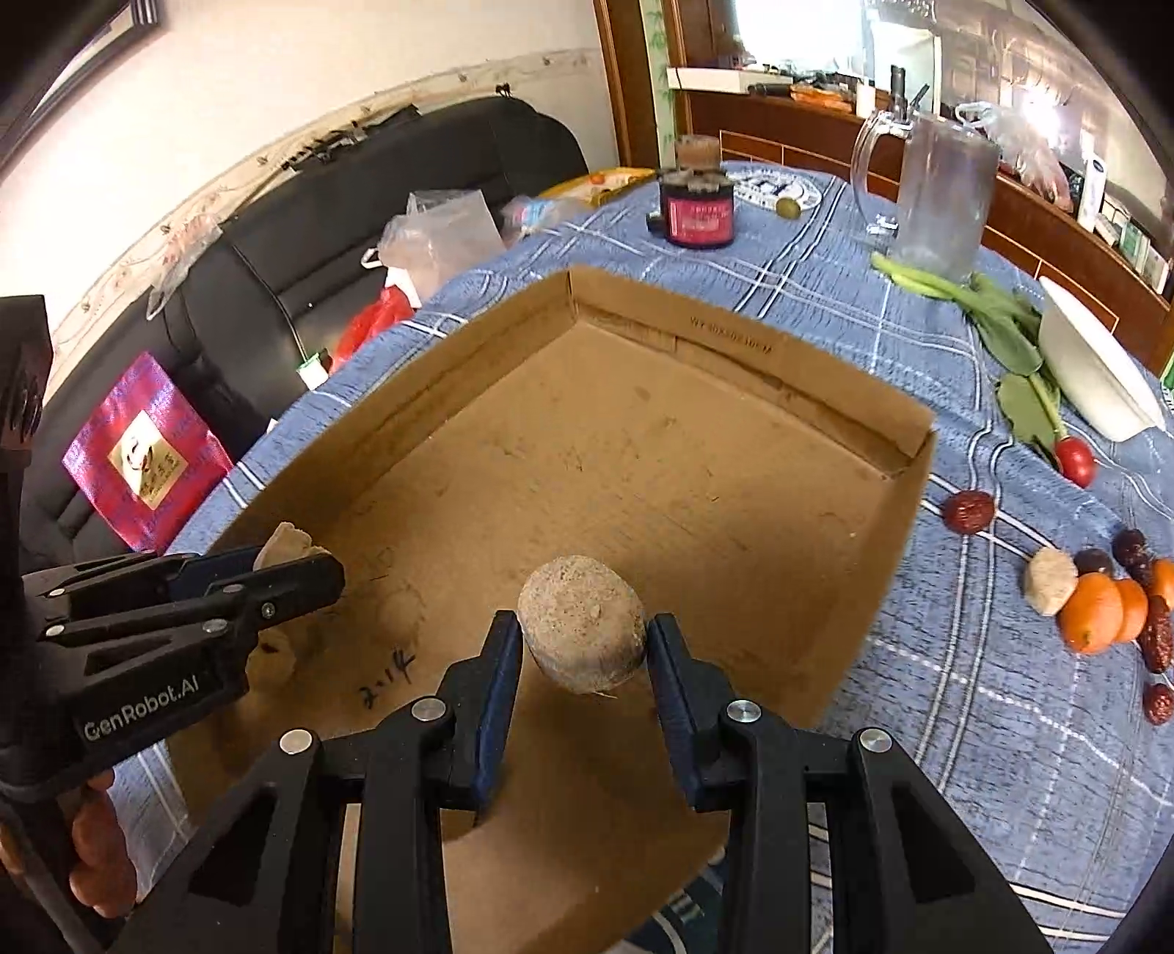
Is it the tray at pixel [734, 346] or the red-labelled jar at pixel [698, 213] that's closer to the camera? The tray
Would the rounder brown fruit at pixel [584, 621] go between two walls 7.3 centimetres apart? Yep
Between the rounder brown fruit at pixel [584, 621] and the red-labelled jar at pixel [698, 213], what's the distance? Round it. About 31 centimetres
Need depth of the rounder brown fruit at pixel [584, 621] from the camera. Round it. About 10 centimetres
